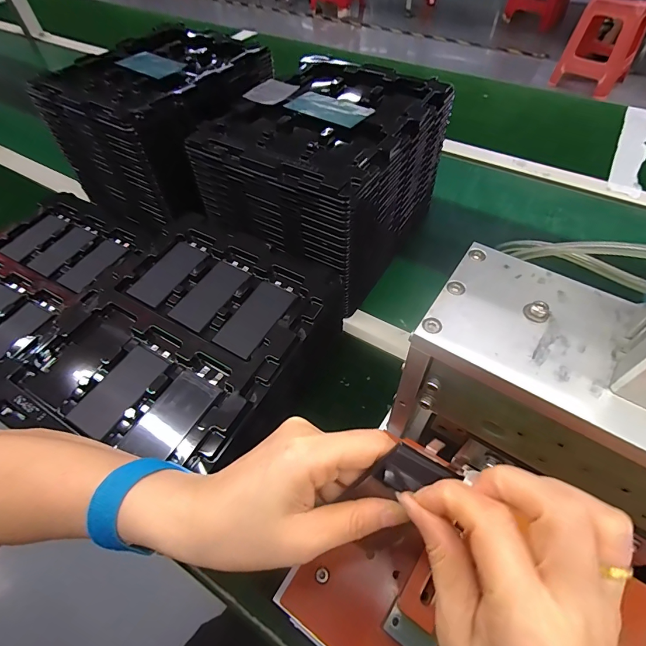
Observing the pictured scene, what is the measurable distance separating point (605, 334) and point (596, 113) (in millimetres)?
812

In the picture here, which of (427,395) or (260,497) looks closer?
(260,497)

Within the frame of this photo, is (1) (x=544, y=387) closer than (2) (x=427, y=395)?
Yes

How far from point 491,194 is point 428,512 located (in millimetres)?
597

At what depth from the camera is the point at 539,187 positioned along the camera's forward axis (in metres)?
0.630

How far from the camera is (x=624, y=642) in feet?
0.731

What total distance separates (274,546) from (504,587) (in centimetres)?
10.5

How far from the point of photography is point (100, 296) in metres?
0.391

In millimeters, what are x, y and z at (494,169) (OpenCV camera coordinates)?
(293, -262, 651)

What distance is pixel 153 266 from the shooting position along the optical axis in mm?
414

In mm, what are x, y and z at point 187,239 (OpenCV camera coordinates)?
(-155, -95, 437)

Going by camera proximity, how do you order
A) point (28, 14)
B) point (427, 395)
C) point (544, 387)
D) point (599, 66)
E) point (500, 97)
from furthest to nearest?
1. point (599, 66)
2. point (28, 14)
3. point (500, 97)
4. point (427, 395)
5. point (544, 387)

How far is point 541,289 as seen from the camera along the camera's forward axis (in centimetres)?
20.8

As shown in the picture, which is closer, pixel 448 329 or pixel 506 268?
pixel 448 329

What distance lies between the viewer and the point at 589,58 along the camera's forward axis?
6.990ft

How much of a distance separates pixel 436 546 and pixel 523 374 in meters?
0.088

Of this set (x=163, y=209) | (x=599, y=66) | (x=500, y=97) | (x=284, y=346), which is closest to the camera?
(x=284, y=346)

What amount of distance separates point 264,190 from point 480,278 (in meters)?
0.275

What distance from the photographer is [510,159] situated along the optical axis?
0.684m

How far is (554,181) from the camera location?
642 millimetres

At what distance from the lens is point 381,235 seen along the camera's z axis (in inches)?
19.23

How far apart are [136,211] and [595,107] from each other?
2.926 ft

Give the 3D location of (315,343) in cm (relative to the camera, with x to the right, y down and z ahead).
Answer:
(-0.8, 2.1, 39.0)
